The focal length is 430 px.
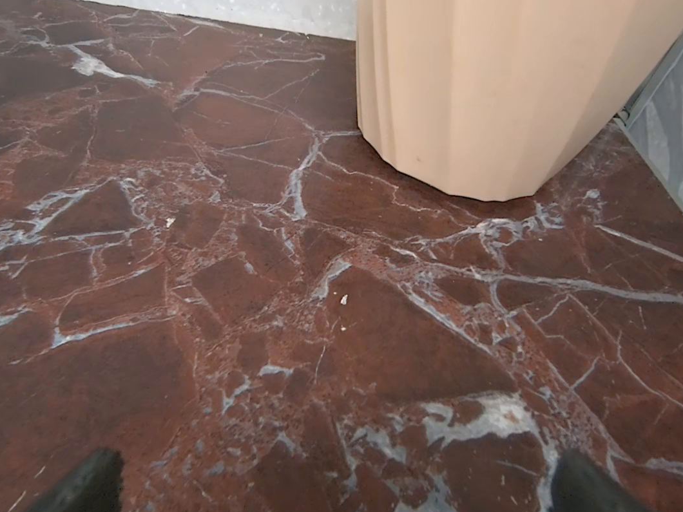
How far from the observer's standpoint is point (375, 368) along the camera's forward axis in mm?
204

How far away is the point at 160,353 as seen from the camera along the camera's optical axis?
19.2 centimetres

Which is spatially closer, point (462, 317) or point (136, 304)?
point (136, 304)

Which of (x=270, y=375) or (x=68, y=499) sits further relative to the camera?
(x=270, y=375)

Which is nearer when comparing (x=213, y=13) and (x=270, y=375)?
(x=270, y=375)

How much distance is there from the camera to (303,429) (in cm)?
18.3

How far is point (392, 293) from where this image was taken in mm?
231

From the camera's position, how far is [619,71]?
205 mm

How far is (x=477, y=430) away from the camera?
0.639 feet

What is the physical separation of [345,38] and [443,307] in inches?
11.05

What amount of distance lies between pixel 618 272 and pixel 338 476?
0.20m

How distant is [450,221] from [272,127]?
137 millimetres

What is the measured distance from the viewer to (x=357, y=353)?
0.680 feet

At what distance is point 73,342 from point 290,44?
0.29m

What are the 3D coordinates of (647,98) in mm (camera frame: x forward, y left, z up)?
(447, -317, 153)

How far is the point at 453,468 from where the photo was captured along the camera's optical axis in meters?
0.18

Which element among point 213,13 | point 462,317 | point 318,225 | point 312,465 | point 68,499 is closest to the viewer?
point 68,499

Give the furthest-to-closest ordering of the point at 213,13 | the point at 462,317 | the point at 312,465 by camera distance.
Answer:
the point at 213,13 → the point at 462,317 → the point at 312,465

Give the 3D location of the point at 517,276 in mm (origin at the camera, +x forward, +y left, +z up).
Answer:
(252, -100, -10)

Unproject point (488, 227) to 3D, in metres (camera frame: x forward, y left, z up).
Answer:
(0.273, -0.091, 0.017)

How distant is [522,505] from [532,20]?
0.19 metres

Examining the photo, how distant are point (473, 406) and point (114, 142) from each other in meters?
0.25

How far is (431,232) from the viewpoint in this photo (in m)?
0.26
